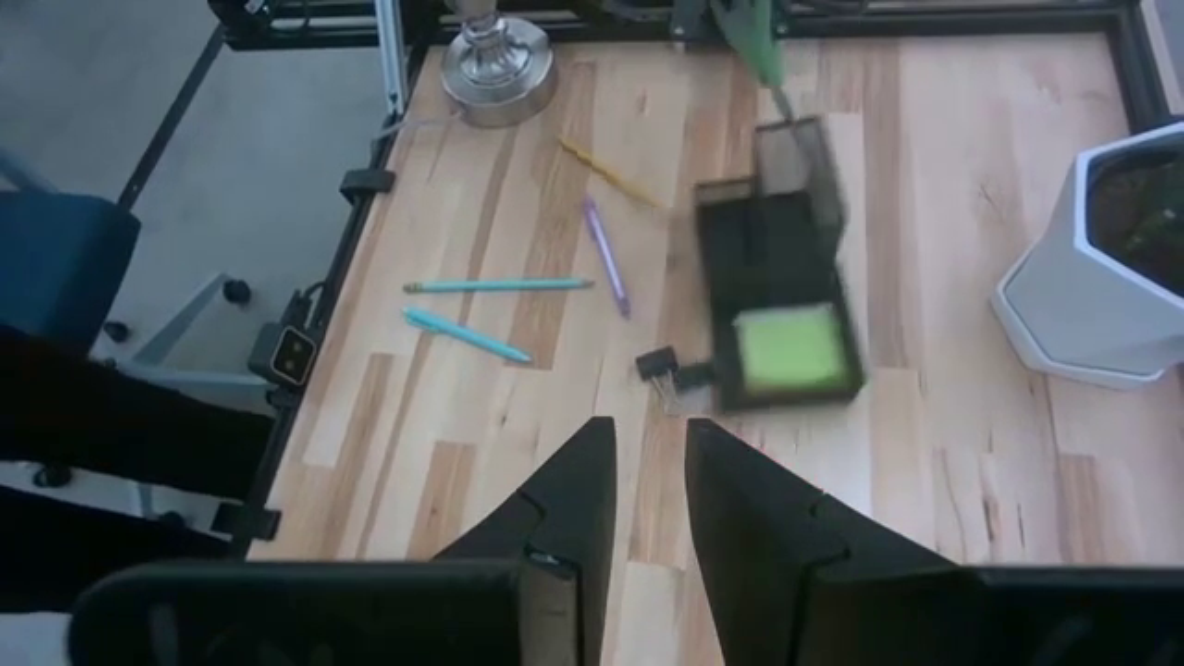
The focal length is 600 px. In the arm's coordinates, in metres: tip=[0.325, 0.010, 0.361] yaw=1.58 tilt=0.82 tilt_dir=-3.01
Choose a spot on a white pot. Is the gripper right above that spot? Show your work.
White pot: pixel (1092, 317)
Going straight down, the gripper lands at: (673, 581)
Offset right in the picture: about 0.281 m
Offset up in the picture: about 0.150 m
Picture right, in the arm's axes = (cos(yaw), sin(yaw)) = (cos(1.58), sin(1.58)) = (-0.009, 1.000)
Picture up, in the arm's axes = (-sin(yaw), cos(yaw)) = (-1.000, -0.009)
Move = offset right * picture right + offset up * picture up = 0.281 * (-0.009, 1.000) + 0.150 * (-1.000, -0.009) = (-0.153, 0.280) m
Target = tip + move = (0.325, 0.010) + (-0.153, 0.280) = (0.172, 0.290) m
Length of the move = sqrt((-0.153)^2 + 0.280^2) = 0.319 m
Lined up (within 0.02 m)? 0.319 >= 0.02, so no
